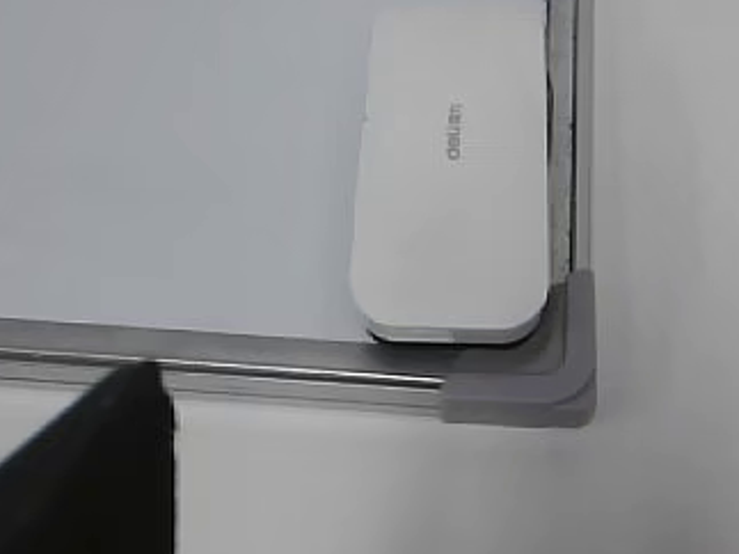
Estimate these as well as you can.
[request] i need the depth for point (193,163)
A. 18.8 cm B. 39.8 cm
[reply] B.
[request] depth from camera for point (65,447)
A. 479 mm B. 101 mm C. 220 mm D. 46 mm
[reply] B.
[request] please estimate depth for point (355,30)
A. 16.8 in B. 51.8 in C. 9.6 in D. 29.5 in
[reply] A.
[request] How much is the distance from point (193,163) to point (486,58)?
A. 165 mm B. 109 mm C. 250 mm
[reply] B.
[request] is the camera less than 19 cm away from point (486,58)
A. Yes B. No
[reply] B.
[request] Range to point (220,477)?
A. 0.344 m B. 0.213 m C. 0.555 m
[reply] A.
